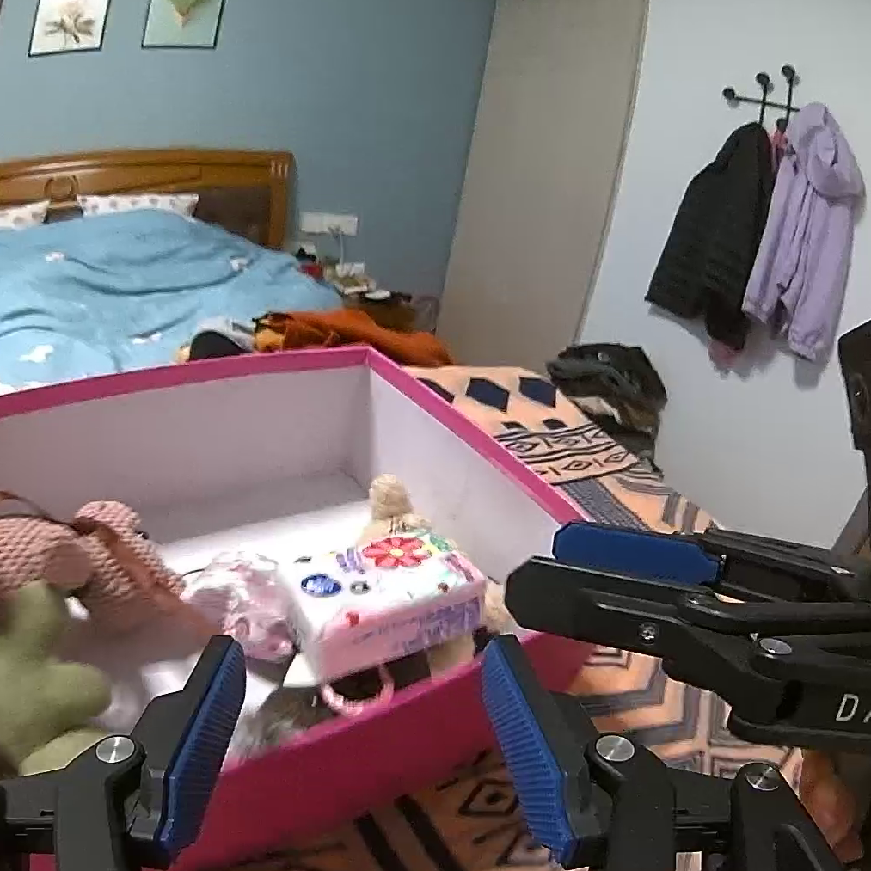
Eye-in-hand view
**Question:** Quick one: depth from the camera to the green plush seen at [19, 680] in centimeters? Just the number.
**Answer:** 15.3

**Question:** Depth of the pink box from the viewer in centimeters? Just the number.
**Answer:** 14.5

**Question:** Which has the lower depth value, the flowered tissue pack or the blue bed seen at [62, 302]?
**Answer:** flowered tissue pack

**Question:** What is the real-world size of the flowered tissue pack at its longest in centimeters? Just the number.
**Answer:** 7.4

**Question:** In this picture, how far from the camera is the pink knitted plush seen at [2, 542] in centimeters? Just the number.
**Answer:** 18.7

